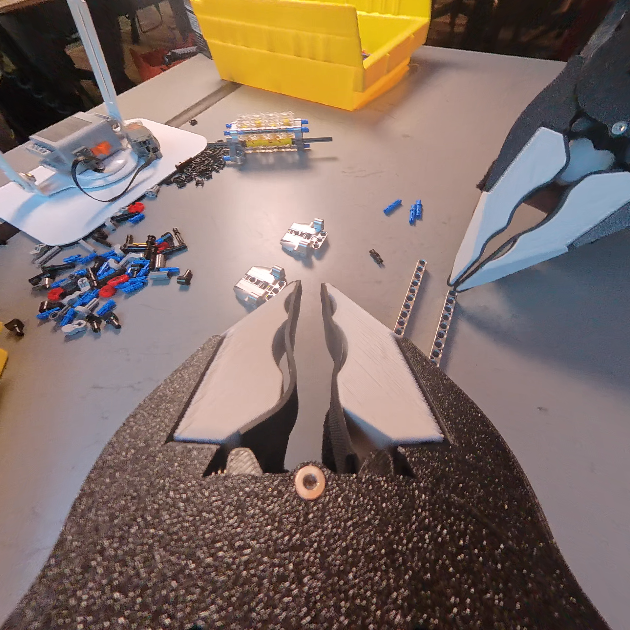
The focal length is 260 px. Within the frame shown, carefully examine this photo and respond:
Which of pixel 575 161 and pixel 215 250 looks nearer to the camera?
pixel 575 161

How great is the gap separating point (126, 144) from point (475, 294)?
0.447 m

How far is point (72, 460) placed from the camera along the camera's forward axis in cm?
16.5

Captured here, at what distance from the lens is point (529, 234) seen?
16.6cm

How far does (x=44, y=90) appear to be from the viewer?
3.864 feet

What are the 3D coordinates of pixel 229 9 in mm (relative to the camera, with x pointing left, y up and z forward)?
(114, 410, 355)

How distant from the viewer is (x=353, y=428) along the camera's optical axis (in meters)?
0.069

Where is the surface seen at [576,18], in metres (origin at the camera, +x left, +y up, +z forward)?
(-1.693, 1.918, 1.710)

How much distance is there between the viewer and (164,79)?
0.468 m

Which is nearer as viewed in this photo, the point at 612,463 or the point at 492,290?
the point at 612,463

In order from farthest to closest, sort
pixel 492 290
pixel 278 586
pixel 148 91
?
pixel 148 91 → pixel 492 290 → pixel 278 586

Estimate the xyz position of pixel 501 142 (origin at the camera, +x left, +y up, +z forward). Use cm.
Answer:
(-22.6, 20.9, 32.1)

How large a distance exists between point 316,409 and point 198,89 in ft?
1.796

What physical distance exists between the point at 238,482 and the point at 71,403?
20.5 cm

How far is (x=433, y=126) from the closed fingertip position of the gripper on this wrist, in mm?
341

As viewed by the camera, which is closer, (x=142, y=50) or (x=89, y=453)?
(x=89, y=453)

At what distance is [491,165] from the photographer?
0.283 metres

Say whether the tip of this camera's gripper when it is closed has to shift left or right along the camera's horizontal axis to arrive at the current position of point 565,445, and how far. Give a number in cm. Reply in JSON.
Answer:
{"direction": "right", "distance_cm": 14.9}

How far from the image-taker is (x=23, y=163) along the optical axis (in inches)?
13.66

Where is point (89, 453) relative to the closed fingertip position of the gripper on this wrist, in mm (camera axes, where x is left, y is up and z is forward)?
(143, -102, 14)

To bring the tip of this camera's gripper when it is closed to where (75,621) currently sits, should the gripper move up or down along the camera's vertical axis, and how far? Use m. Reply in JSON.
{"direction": "down", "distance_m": 0.057}

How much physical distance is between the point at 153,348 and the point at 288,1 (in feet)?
1.368

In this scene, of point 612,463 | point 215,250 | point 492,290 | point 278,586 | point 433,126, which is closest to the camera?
point 278,586

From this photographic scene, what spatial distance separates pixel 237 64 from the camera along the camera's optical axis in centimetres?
41.6

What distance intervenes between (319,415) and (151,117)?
0.494 metres

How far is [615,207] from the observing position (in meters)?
0.146

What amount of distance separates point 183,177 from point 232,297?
0.194 metres
